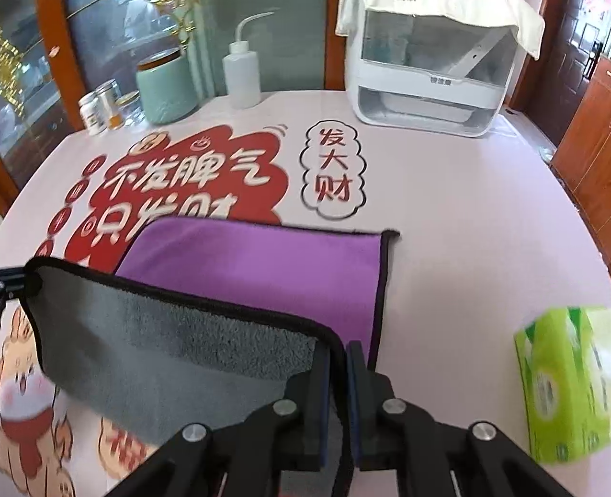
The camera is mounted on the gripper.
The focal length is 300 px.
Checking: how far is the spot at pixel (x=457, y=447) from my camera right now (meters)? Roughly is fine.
0.06
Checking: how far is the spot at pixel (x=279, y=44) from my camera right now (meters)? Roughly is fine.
0.50
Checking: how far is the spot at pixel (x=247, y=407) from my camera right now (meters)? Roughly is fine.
0.13
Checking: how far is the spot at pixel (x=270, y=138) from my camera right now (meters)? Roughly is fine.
0.43
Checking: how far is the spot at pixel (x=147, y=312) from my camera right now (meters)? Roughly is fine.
0.16
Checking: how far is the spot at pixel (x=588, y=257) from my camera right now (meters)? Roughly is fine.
0.27
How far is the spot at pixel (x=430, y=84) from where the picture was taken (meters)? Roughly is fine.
0.35
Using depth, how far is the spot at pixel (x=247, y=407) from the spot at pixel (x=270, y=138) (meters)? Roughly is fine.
0.38
